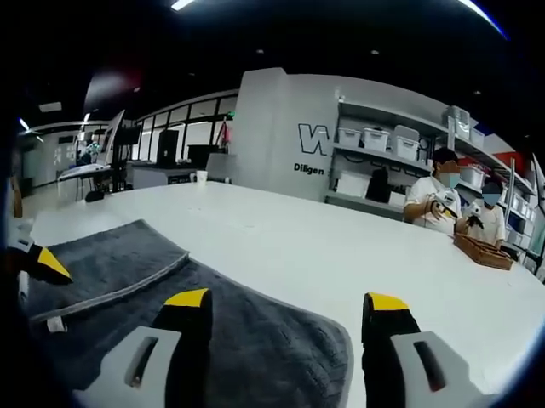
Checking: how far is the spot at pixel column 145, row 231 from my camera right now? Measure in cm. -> Somewhere near 29.6 centimeters.
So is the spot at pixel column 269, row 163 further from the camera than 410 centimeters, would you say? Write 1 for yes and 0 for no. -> 0
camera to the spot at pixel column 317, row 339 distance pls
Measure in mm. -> The camera is 147 millimeters from the spot at pixel column 317, row 339.
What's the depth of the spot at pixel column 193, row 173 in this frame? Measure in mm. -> Depth: 2444 millimeters.
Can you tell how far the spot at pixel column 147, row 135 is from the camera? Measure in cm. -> It's 470.9 centimeters away.
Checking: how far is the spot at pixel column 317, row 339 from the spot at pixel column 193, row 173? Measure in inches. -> Estimated: 108.2 inches.
